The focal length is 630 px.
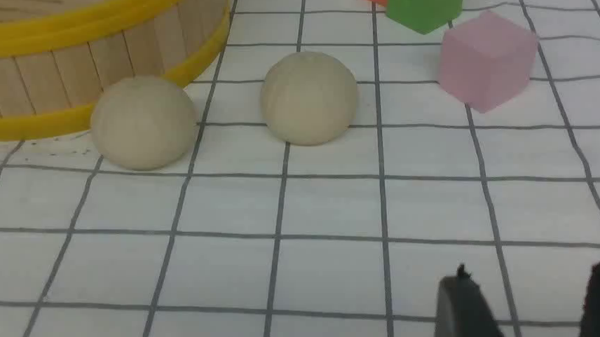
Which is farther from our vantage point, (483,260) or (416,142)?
(416,142)

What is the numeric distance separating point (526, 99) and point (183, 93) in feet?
0.613

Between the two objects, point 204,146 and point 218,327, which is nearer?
point 218,327

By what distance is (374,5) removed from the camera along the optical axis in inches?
17.20

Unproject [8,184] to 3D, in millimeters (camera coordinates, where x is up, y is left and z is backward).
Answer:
(-8, 150, -324)

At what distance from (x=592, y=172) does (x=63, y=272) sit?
253 millimetres

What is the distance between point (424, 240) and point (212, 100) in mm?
153

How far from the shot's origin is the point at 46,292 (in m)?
0.274

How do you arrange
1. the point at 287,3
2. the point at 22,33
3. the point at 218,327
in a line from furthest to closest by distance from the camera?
the point at 287,3, the point at 22,33, the point at 218,327

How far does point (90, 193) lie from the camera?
316 mm

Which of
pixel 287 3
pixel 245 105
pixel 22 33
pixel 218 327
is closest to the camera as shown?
pixel 218 327

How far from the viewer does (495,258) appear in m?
0.278

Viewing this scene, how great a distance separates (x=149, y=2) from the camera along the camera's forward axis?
0.328 metres

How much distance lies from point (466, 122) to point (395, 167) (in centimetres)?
5.2

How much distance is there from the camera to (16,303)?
270mm

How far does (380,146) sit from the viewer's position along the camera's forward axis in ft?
1.095

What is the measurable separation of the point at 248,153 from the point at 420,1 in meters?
0.153

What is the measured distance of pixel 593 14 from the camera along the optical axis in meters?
0.416

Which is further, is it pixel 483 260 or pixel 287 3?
pixel 287 3

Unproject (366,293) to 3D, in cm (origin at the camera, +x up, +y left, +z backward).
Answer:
(-5.2, -2.8, -26.7)

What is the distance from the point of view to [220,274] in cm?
27.7

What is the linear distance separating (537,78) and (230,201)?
191 millimetres

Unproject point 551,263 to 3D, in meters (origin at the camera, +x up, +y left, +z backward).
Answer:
(-0.040, -0.107, -0.275)
